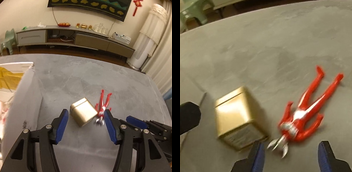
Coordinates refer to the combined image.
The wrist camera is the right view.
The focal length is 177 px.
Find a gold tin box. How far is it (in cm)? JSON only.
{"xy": [238, 121], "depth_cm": 17.3}
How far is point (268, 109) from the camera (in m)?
0.228
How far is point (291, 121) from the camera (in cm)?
18.9
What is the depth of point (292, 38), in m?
0.298
